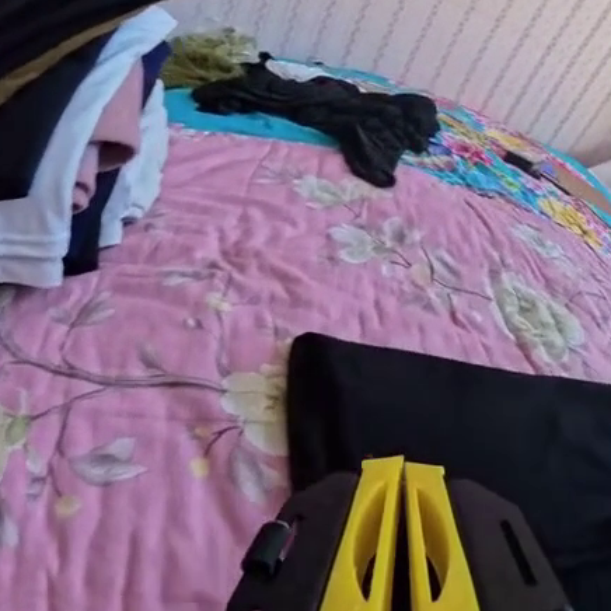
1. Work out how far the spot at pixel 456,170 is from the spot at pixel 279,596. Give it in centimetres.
Around 98.8cm.
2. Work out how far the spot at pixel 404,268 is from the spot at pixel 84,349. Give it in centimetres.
Around 37.5cm.
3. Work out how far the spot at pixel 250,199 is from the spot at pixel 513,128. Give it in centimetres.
Around 175.5cm.
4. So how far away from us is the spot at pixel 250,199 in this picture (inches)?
Around 21.8in.
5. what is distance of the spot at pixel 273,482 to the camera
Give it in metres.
Around 0.261m.
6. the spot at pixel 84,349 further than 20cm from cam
Yep.
